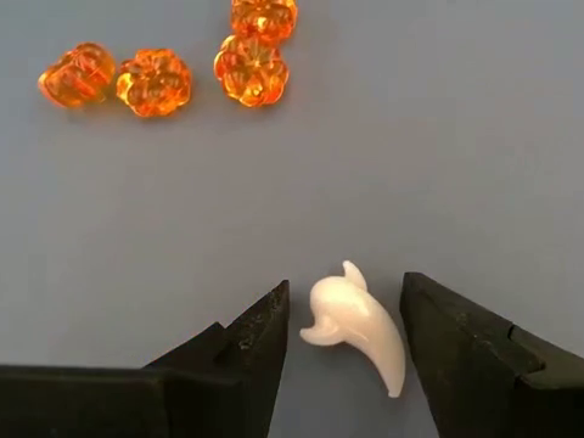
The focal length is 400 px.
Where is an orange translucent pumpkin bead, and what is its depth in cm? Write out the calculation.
Location: (74, 80)
Edges: (56, 103), (107, 52)
Apparent span = √((107 − 56)² + (103 − 52)²) = 72 px
Physical span ≈ 2.4 cm
Depth = focal length × physical span / apparent span = 400 × 2.4 / 72 = 13.3 cm
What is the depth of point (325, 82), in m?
0.140
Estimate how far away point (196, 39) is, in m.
0.147
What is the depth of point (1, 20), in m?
0.150
